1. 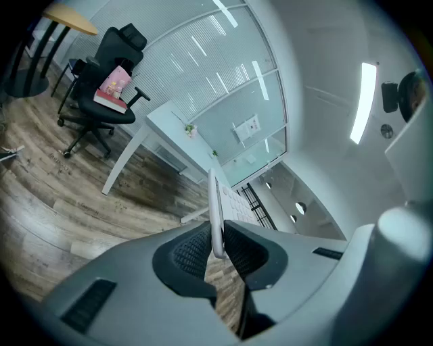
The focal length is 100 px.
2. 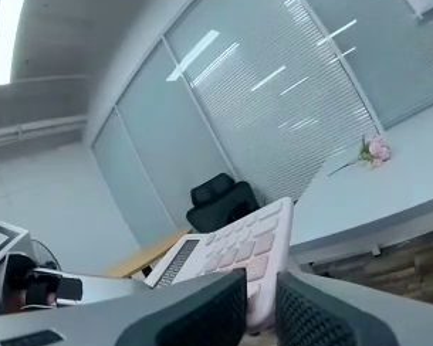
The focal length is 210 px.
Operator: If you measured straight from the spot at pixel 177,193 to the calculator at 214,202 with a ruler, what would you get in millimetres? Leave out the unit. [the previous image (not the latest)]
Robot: 1597
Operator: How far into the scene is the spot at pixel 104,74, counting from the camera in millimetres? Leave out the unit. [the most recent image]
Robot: 2628
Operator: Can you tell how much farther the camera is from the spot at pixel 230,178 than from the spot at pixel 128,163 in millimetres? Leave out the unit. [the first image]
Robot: 1840
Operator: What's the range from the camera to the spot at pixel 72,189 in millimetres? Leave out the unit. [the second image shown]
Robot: 3059
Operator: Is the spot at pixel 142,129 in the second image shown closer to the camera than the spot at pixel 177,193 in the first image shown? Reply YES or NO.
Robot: NO
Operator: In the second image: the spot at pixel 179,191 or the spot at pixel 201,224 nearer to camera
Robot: spot at pixel 201,224
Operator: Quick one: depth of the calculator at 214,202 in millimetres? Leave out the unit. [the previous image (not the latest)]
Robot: 117
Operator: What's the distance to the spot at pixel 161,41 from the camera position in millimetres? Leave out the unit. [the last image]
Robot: 1935
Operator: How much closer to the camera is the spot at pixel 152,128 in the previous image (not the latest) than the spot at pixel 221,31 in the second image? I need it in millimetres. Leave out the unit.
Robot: 1095
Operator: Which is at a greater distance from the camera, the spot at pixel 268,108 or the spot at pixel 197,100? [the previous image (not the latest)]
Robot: spot at pixel 268,108
